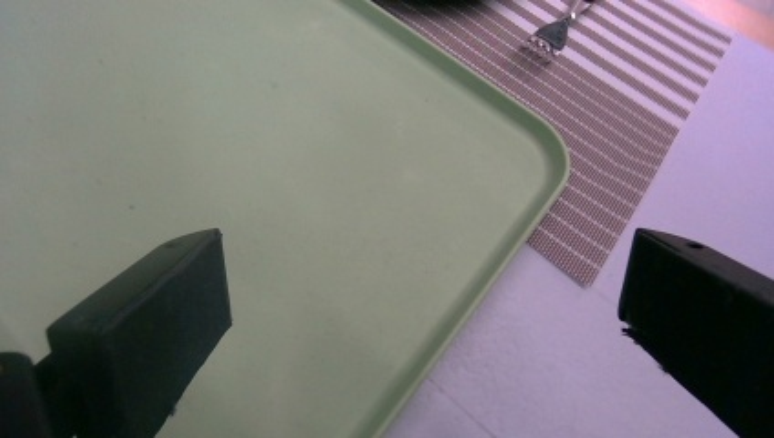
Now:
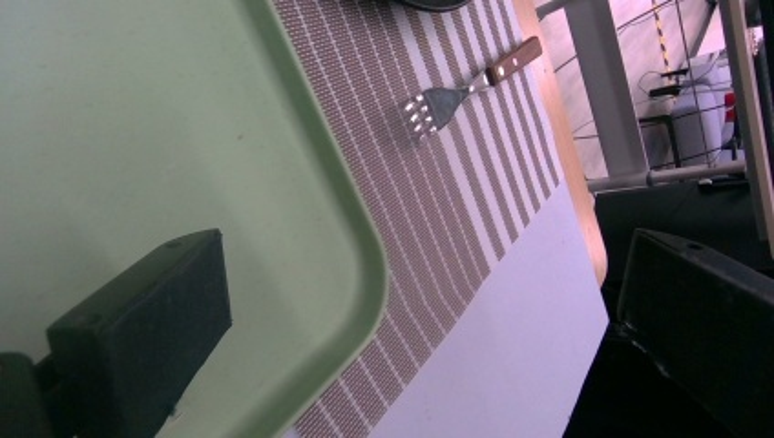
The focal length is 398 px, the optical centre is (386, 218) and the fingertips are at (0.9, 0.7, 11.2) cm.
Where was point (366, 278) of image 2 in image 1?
[545, 150]
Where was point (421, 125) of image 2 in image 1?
[544, 54]
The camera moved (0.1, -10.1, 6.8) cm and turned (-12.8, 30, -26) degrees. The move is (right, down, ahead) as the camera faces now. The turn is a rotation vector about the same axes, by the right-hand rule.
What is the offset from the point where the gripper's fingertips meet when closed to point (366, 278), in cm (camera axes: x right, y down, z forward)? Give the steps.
Match in image 1: (545, 150)
Lens distortion: small
Without the rotation = (545, 150) rotated by (12.8, -30, 26) degrees = (370, 94)
Disparity in y = 94 - 278 = -184 px
Pixels from centre = 94 - 218 = -124 px
Depth = (focal length * move down - pixels from centre * move ahead) / disparity = (398 * (-10.1) - (-124) * 6.8) / (-184) = (-4019.8 - (-843.2)) / (-184) = -3176.6 / (-184) = 17.3 cm
Right of the camera = (x - centre x) * depth / focal length = (366 - 386) * 17.3 / 398 = -0.9 cm
Down from the camera = (y - centre y) * depth / focal length = (278 - 218) * 17.3 / 398 = 2.6 cm
From the fingertips = (right, down, depth) - fingertips = (-0.9, 2.6, 17.3) - (0.9, 0.7, 11.2) = (-1.8, 1.9, 6.1) cm
Would closing now pinch that exact spot? no
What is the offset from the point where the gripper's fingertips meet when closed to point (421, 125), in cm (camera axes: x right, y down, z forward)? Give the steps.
Match in image 1: (544, 54)
Lens distortion: small
Without the rotation = (544, 54) rotated by (12.8, -30, 26) degrees = (413, 8)
Disparity in y = 8 - 125 = -117 px
Pixels from centre = 8 - 218 = -210 px
Depth = (focal length * move down - pixels from centre * move ahead) / disparity = (398 * (-10.1) - (-210) * 6.8) / (-117) = (-4019.8 - (-1428)) / (-117) = -2591.8 / (-117) = 22.2 cm
Right of the camera = (x - centre x) * depth / focal length = (421 - 386) * 22.2 / 398 = 2.0 cm
Down from the camera = (y - centre y) * depth / focal length = (125 - 218) * 22.2 / 398 = -5.2 cm
From the fingertips = (right, down, depth) - fingertips = (2.0, -5.2, 22.2) - (0.9, 0.7, 11.2) = (1.1, -5.9, 11.0) cm
Would closing now pinch that exact spot? no
